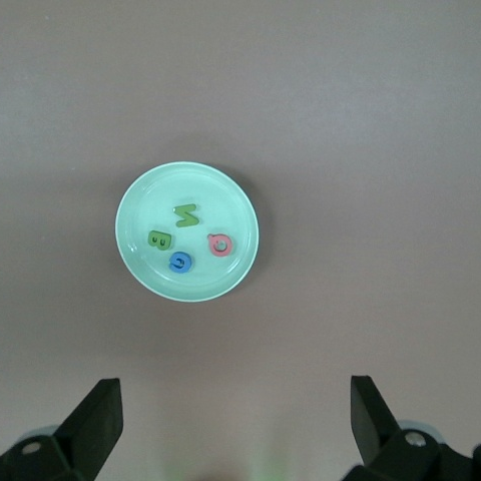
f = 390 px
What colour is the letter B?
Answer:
Green
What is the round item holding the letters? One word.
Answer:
Plate
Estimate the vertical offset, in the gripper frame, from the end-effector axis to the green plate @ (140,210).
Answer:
Up by 0.06 metres.
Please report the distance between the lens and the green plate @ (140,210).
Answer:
0.55 metres.
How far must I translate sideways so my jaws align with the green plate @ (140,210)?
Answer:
Left by 0.16 metres.
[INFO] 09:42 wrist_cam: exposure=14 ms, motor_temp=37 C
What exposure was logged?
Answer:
The logged exposure was 14 ms.
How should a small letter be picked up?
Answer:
Pinch it gently by its edges
